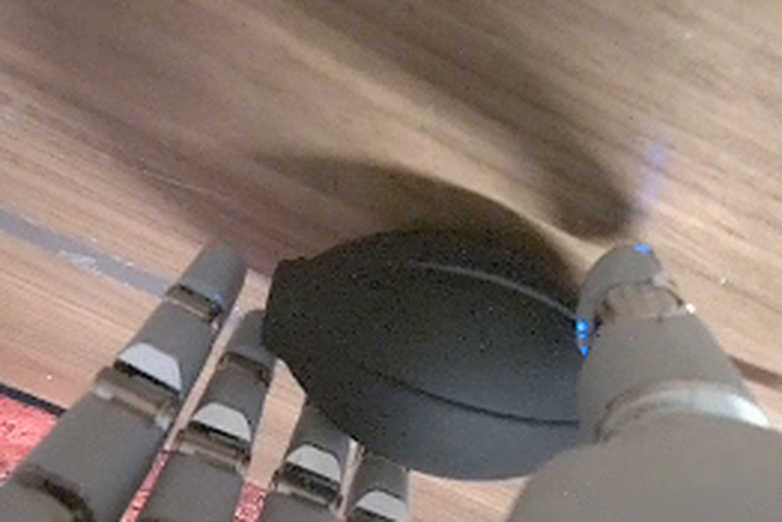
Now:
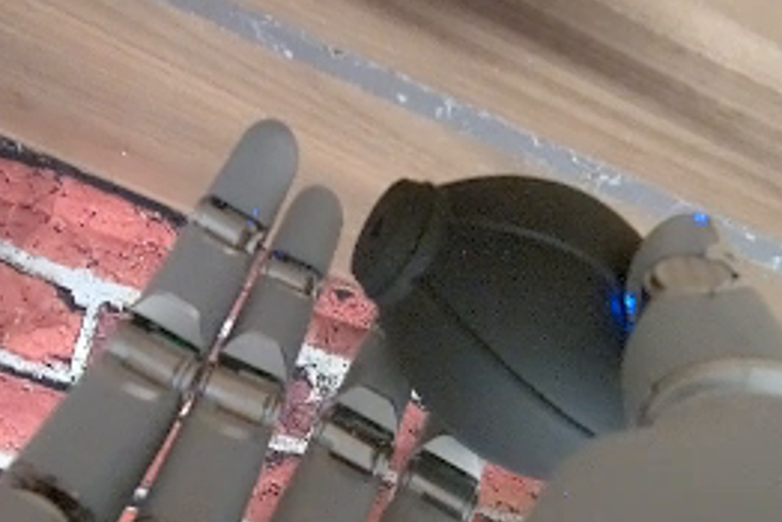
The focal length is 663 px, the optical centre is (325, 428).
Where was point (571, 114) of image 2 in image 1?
hidden
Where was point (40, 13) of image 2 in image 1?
out of view
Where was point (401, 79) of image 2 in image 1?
hidden
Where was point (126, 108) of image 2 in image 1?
[54, 343]
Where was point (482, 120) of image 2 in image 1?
hidden
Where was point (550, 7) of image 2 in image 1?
hidden
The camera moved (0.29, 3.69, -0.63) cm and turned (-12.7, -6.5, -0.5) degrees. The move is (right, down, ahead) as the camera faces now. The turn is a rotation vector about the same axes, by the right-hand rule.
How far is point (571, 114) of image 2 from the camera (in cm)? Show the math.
Same point in image 1: hidden, so can't triangulate
Depth by eye: about 22.2 cm
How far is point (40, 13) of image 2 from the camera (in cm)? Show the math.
Same point in image 1: out of view, so can't triangulate
Depth by eye: about 28.6 cm
